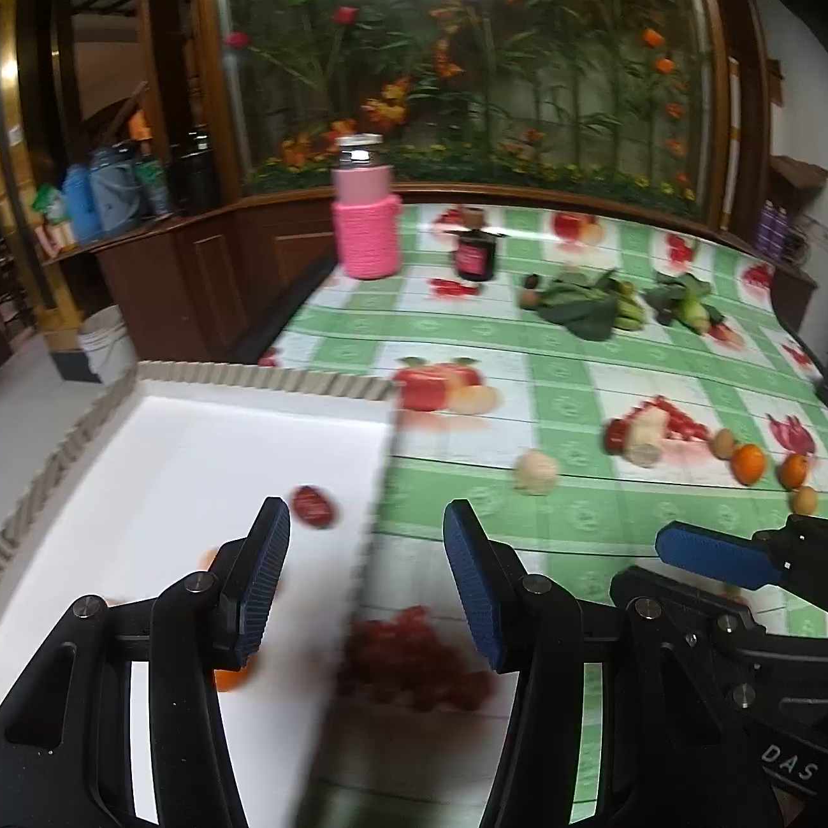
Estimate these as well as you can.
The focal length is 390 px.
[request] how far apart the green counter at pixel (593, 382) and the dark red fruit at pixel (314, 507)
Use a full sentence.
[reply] Measured in 3D, the distance from the green counter to the dark red fruit is 25.7cm.
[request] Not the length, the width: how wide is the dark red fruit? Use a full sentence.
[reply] A gripper closing on the dark red fruit needs an opening of about 2.9cm.
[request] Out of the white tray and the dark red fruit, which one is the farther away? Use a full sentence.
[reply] Between the white tray and the dark red fruit, the more distant from the lens is the white tray.
